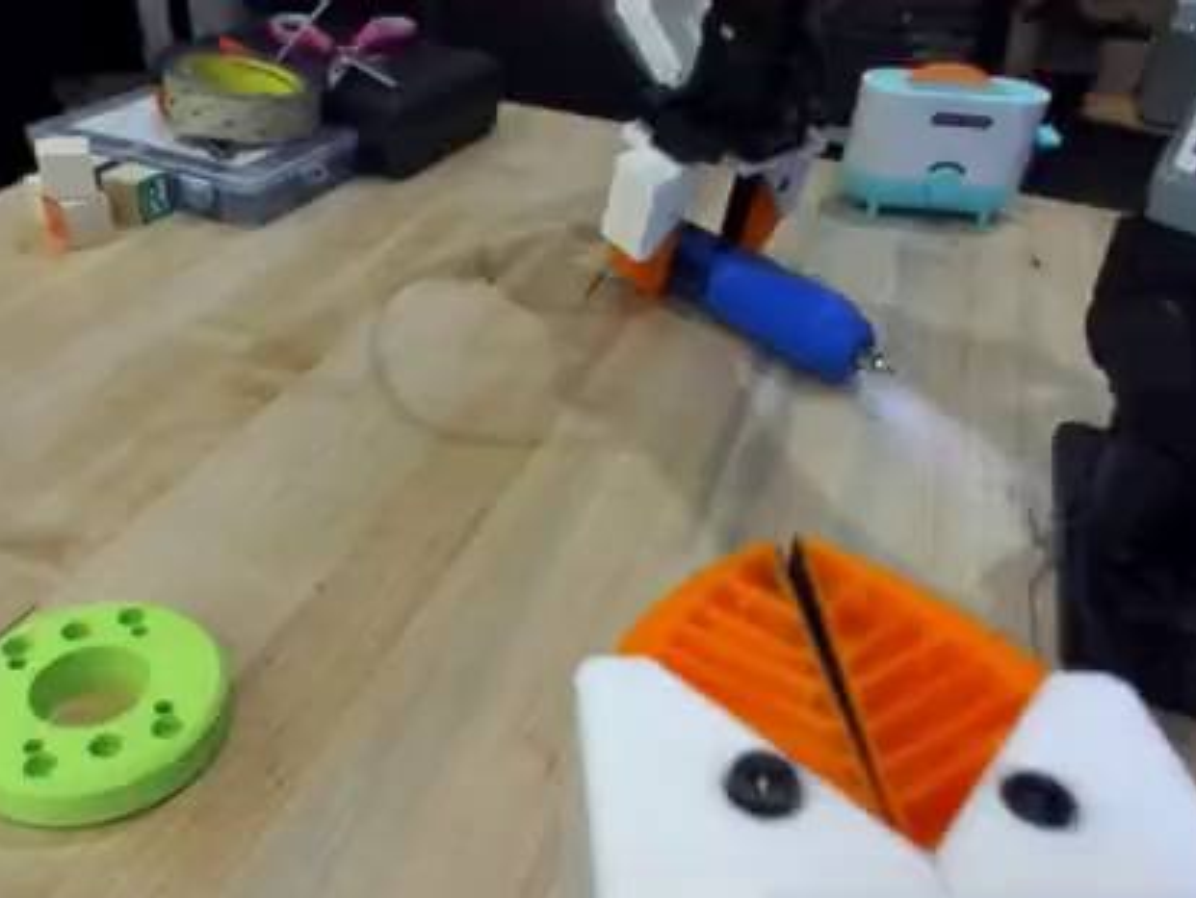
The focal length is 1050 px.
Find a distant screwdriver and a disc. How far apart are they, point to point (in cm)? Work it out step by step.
Distant screwdriver: pixel (775, 301), depth: about 58.3 cm
Disc: pixel (88, 703), depth: about 36.5 cm
Gap in the image plane: about 34.3 cm
Depth gap = 58.3 - 36.5 = 21.8 cm
Distance = sqrt(gap in the image plane^2 + depth gap^2) = sqrt(34.3^2 + 21.8^2) = 40.6 cm
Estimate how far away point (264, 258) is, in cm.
66.8
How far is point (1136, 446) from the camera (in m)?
0.412
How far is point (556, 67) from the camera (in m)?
1.477
